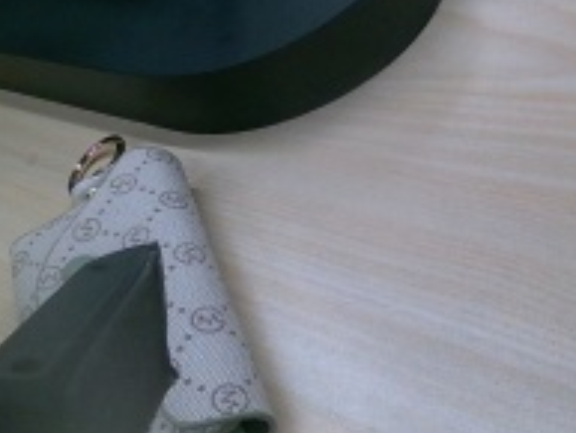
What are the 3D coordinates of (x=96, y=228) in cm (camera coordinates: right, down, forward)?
(-5.6, 0.4, 19.7)

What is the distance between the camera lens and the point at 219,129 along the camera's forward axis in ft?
0.798

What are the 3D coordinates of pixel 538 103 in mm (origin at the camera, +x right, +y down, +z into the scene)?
(78, -35, 196)

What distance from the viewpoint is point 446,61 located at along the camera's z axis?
0.733ft

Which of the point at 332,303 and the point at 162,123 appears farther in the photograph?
the point at 162,123

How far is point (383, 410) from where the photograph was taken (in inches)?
6.24

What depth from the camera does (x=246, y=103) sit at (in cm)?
22.9

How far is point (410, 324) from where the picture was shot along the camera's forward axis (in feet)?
0.556

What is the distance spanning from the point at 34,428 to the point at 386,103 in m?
0.178

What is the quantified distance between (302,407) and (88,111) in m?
0.177

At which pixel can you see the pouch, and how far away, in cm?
(207, 344), 16.1 cm

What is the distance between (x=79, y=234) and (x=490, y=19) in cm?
15.6

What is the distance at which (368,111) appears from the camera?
0.730 ft

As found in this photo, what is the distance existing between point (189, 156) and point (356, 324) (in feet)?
0.333

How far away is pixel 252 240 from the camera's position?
20.8 cm

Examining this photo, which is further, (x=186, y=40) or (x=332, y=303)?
(x=186, y=40)

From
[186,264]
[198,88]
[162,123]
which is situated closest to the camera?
[186,264]

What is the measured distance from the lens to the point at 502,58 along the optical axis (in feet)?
0.701
